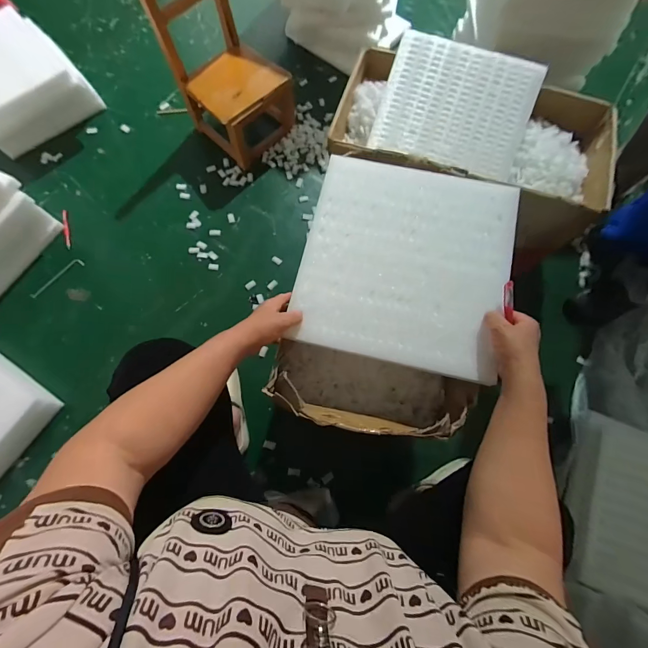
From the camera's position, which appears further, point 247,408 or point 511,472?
point 247,408

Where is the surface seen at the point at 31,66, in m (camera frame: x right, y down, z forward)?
(-0.865, -0.763, 1.020)

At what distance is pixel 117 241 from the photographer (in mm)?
1028

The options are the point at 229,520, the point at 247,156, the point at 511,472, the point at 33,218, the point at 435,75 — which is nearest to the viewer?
the point at 229,520

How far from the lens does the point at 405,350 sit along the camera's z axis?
533mm

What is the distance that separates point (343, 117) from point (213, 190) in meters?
0.48

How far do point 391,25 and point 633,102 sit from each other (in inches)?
35.21

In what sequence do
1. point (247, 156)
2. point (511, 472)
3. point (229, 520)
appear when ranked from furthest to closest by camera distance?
point (247, 156) > point (511, 472) > point (229, 520)

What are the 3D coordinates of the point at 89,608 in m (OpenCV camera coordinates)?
(-0.127, 0.154, 0.187)

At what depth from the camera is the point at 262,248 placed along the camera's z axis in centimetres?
104.0

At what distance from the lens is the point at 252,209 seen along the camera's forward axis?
3.541 ft

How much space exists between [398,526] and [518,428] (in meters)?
0.51

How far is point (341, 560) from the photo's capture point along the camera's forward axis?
298 mm

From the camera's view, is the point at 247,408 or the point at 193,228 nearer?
the point at 247,408

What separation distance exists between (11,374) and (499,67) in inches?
54.84

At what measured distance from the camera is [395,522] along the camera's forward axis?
0.80 m

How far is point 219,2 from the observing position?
955mm

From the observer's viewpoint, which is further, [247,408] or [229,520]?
[247,408]

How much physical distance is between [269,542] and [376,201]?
51.1 centimetres

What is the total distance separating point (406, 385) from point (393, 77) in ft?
2.39

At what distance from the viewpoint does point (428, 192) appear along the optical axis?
59.1 centimetres

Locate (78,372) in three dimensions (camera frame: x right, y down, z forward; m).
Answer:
(-0.648, 0.129, 0.910)

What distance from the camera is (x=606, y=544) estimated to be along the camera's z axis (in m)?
0.80
